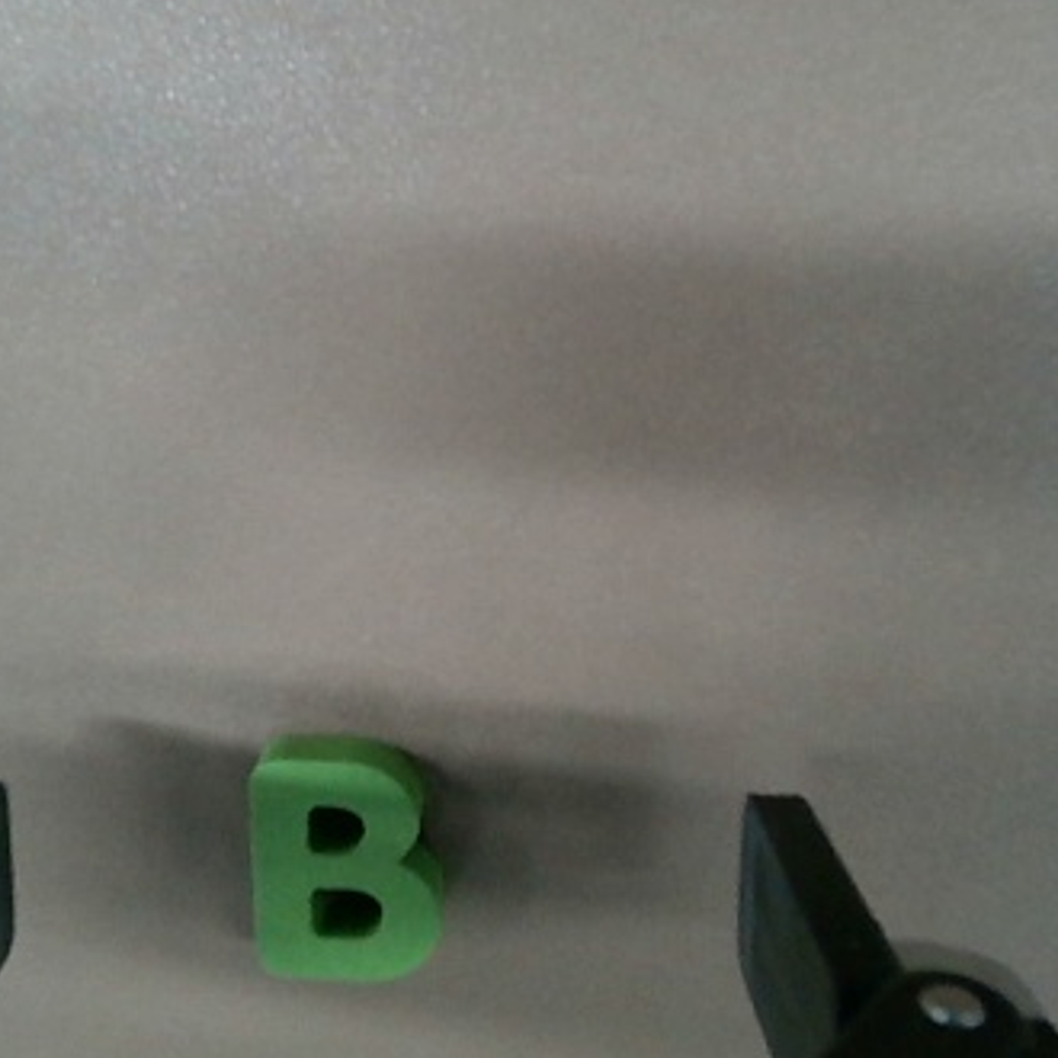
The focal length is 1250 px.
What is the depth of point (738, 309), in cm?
15.6
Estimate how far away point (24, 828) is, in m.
0.174
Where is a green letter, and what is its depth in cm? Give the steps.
Position in the image: (351, 896)
Endpoints: (346, 738), (346, 979)
Apparent span = 979 − 738 = 241 px
Real span ≈ 3.2 cm
Distance from the camera = focal length × real span / apparent span = 1250 × 3.2 / 241 = 16.6 cm
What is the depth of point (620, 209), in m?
0.155
